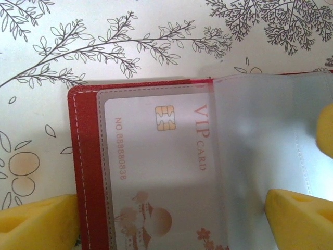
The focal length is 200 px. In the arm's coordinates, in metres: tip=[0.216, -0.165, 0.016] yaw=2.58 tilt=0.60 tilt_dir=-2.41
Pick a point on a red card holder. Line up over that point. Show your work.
Red card holder: at (84, 172)
Going straight down, the gripper lands at: (172, 199)
Gap right in the image ~ -0.040 m
Gap up in the image ~ 0.014 m
Image right, in the arm's axes = (cos(yaw), sin(yaw)) = (cos(2.58), sin(2.58)) = (-0.846, 0.533)
Image up, in the arm's axes = (-sin(yaw), cos(yaw)) = (-0.533, -0.846)
Move = gap right * image right + gap up * image up = -0.040 * (-0.846, 0.533) + 0.014 * (-0.533, -0.846) = (0.026, -0.033) m
Goal = tip + move = (0.216, -0.165) + (0.026, -0.033) = (0.242, -0.198) m
Length of the move = sqrt(0.026**2 + (-0.033)**2) = 0.042 m
Lined up before moving (within 0.02 m)? 0.042 >= 0.02, so no
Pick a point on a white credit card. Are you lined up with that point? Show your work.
White credit card: at (156, 156)
Going straight down, the gripper lands at: (172, 199)
Gap right in the image ~ -0.008 m
Gap up in the image ~ 0.020 m
Image right, in the arm's axes = (cos(yaw), sin(yaw)) = (cos(2.58), sin(2.58)) = (-0.846, 0.533)
Image up, in the arm's axes = (-sin(yaw), cos(yaw)) = (-0.533, -0.846)
Move = gap right * image right + gap up * image up = -0.008 * (-0.846, 0.533) + 0.020 * (-0.533, -0.846) = (-0.004, -0.021) m
Goal = tip + move = (0.216, -0.165) + (-0.004, -0.021) = (0.212, -0.186) m
Length of the move = sqrt((-0.004)**2 + (-0.021)**2) = 0.021 m
Lined up (within 0.02 m)? 0.021 >= 0.02, so no
